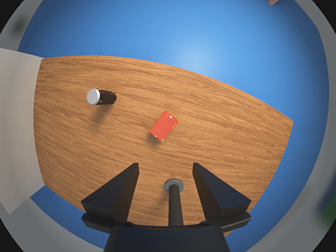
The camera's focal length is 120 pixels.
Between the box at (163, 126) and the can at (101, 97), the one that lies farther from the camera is the box.
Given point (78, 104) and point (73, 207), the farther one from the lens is point (73, 207).
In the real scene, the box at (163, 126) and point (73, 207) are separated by 2719 mm, point to point.
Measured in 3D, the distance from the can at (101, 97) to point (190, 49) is 1027 mm.
